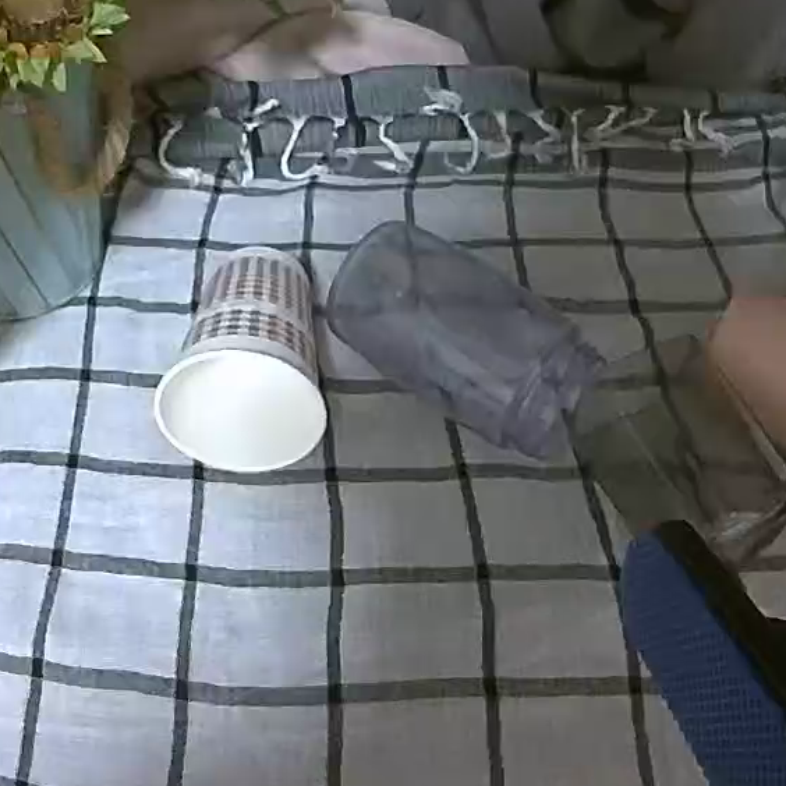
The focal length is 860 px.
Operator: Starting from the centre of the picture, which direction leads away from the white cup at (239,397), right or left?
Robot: right
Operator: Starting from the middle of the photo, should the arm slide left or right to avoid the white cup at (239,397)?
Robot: right
